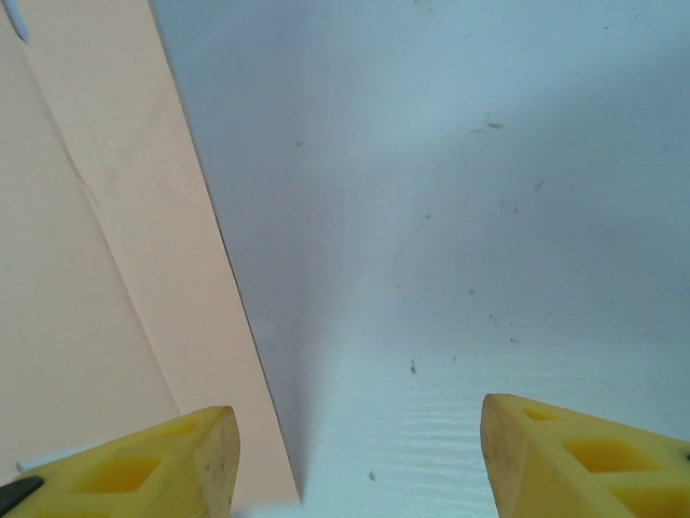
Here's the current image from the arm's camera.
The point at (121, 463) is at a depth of 7.2 cm.
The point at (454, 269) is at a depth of 15.7 cm.
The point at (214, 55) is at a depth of 27.9 cm.
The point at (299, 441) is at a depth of 19.0 cm.
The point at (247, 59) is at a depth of 25.5 cm.
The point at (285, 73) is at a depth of 23.1 cm.
